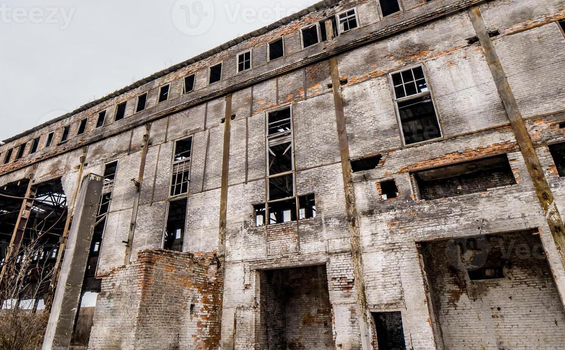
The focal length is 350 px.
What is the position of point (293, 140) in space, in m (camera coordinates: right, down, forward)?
(0.32, -1.18, 11.72)

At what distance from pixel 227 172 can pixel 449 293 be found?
24.8 ft

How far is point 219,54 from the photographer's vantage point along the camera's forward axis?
15.2 meters

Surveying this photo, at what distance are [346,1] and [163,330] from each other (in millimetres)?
12492

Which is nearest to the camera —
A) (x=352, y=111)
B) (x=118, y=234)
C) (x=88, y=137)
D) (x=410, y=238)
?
(x=410, y=238)

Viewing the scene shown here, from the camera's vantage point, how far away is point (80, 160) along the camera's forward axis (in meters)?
16.4

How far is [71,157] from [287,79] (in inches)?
467

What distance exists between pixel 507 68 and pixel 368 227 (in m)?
5.57

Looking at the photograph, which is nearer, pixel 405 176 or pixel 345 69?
pixel 405 176

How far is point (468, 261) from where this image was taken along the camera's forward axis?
999 cm

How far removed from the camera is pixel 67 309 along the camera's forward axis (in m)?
8.16

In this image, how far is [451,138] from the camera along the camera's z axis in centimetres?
954

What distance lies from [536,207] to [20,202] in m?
23.2

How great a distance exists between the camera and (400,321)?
10361 millimetres

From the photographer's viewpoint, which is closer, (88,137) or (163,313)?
(163,313)

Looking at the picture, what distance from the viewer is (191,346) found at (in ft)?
31.8

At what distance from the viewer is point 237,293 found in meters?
10.7

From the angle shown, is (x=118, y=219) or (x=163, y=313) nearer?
(x=163, y=313)

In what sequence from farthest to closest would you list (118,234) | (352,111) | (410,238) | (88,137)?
(88,137)
(118,234)
(352,111)
(410,238)

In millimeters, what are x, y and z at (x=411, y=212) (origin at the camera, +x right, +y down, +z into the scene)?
(3246, 931, 9315)

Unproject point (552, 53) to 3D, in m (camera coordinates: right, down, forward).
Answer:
(6.79, -3.10, 9.17)

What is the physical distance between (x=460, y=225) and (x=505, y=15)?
6288 mm

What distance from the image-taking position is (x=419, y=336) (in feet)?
27.7
